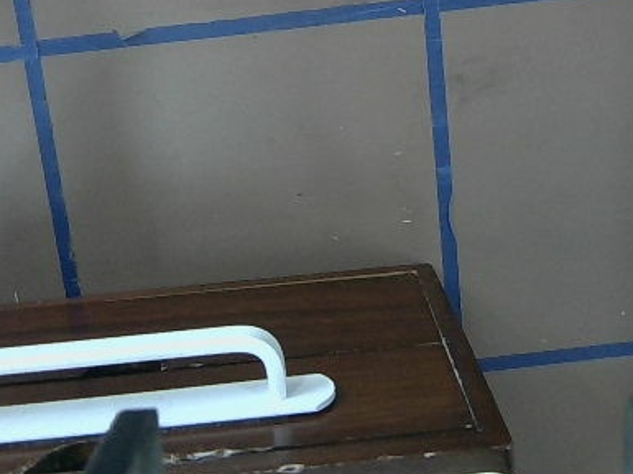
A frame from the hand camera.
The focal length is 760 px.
Input: Given the gripper's current pointing direction, how far ahead of the fingertips is the handle at [97, 356]?
Output: Approximately 16.1 centimeters
Input: How far across, left or right, is the handle at [97, 356] from the jaws?
Output: 11.2 centimeters to the left
